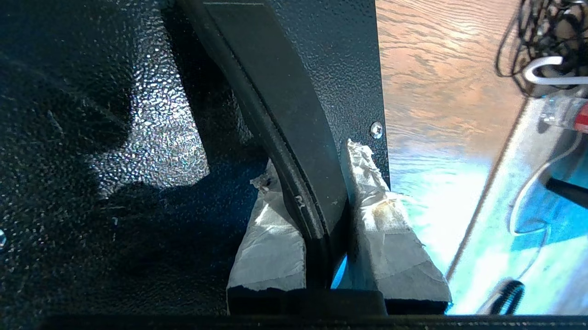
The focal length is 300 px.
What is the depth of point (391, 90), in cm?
43.2
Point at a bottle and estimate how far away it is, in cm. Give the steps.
Position in the image: (564, 112)
Edge pixels: (563, 127), (568, 96)
Span in pixels = √((568 - 563)² + (127 - 96)²) = 31 px
Physical span ≈ 6.8 cm
Depth = focal length · physical span / span in pixels = 300 · 6.8 / 31 = 65.8 cm
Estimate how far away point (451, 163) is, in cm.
55.5
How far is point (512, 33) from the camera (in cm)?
51.6
